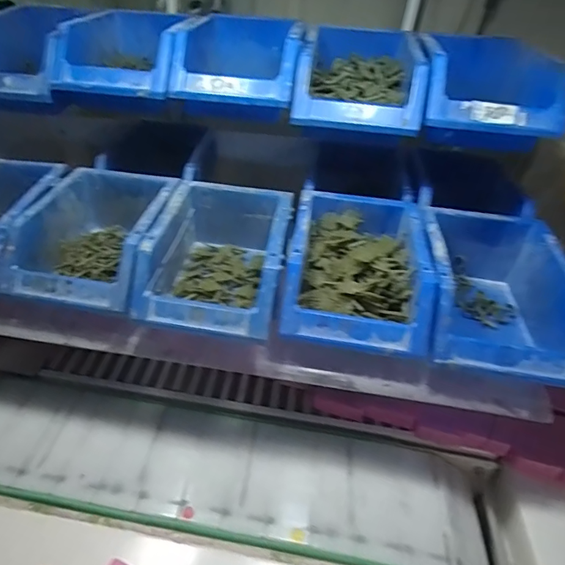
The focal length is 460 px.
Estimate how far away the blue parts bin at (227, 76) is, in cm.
51.1
